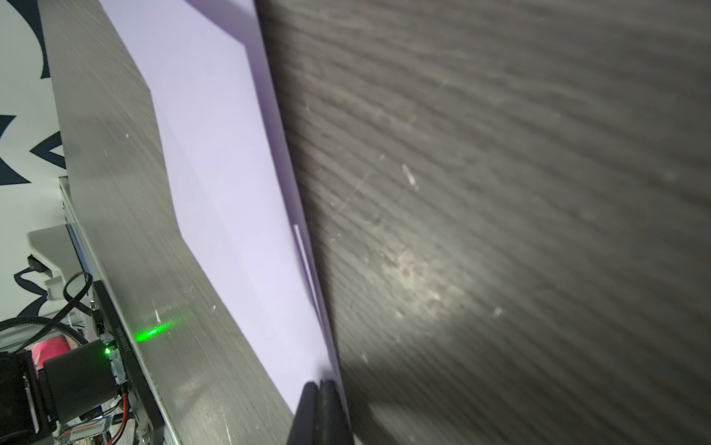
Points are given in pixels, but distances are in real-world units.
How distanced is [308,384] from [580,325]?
0.070 meters

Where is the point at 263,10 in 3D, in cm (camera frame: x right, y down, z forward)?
(-2.5, -5.3, 7.7)

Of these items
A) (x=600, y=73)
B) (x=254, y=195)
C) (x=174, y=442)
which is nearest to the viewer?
(x=600, y=73)

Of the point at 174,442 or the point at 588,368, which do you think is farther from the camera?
the point at 174,442

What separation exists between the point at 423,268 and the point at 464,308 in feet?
0.036

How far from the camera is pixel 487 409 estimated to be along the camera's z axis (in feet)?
0.208

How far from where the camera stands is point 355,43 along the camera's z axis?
6.6 cm

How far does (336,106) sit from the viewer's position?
0.072 metres

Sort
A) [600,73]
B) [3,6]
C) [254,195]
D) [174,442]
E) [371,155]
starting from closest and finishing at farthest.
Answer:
[600,73] → [371,155] → [254,195] → [174,442] → [3,6]

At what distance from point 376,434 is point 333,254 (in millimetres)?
51

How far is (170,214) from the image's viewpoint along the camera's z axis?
151 mm

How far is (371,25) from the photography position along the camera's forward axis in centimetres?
6.3

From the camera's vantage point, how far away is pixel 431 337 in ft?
0.224

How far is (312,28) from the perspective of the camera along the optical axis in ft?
0.233

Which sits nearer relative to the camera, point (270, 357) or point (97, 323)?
point (270, 357)

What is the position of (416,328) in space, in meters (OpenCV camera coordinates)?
(0.014, 0.024, 0.071)

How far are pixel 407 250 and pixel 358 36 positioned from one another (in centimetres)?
4.6

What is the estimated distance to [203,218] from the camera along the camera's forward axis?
4.73 inches

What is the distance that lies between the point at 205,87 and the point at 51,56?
37.1 centimetres

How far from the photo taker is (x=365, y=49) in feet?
0.212

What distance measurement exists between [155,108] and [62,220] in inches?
20.54

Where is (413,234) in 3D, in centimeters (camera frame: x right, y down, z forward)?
(1.2, 0.3, 6.6)

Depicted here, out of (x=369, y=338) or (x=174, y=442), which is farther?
(x=174, y=442)
